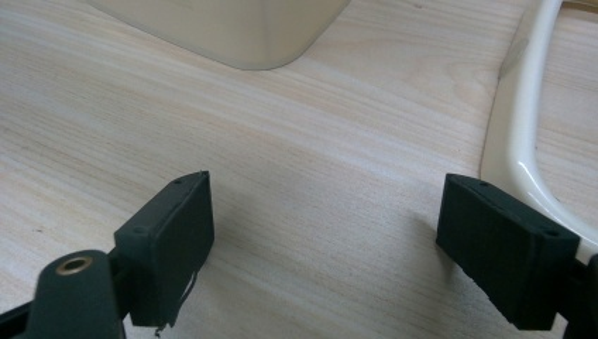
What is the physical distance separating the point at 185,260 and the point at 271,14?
0.317 feet

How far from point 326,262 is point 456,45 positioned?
0.125 metres

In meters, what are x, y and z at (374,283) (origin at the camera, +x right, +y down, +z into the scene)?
(0.024, 0.036, 0.096)

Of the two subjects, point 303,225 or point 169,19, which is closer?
point 303,225

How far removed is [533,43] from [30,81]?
0.221 metres

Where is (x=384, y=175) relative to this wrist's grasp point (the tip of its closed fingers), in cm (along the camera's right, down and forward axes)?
(2.3, -0.4, 0.3)

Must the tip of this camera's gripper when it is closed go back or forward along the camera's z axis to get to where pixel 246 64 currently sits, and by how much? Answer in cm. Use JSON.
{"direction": "forward", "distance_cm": 2.8}

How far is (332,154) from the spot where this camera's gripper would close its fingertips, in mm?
15

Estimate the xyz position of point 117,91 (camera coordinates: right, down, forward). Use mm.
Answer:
(-81, -35, 136)

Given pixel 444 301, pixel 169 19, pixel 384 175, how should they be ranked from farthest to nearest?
pixel 169 19
pixel 384 175
pixel 444 301

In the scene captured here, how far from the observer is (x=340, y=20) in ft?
0.526

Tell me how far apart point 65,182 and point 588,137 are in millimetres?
206

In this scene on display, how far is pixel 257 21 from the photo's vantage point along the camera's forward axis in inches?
4.74

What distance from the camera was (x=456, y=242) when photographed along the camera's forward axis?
0.270ft

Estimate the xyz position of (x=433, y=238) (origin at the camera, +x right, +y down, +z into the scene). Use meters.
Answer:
(0.046, 0.023, 0.103)

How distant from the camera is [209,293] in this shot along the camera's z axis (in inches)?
3.73

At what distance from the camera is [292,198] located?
110 mm

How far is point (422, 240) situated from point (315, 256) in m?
0.037

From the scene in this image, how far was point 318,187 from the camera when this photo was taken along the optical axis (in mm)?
113

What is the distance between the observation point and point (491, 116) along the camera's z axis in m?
0.128

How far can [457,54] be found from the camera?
5.82 inches

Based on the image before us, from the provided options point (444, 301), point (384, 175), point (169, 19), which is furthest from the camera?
point (169, 19)

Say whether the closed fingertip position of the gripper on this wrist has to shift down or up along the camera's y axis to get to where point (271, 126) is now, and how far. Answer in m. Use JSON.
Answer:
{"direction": "up", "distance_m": 0.024}

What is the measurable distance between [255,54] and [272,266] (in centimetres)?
8.9

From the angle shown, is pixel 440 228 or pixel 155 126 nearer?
pixel 440 228

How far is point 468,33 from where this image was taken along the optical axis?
15.6 cm

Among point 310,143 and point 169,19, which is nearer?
point 310,143
